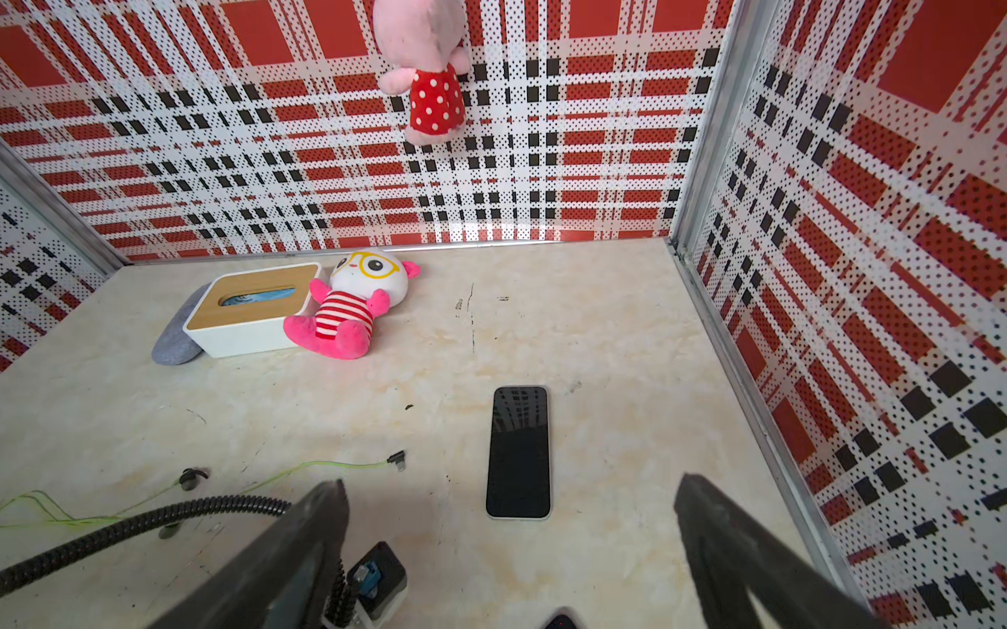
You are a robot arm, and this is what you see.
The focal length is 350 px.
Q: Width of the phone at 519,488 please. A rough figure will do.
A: approx. 7 centimetres
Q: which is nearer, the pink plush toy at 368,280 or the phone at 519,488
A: the phone
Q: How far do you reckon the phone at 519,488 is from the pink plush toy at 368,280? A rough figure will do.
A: approx. 35 centimetres
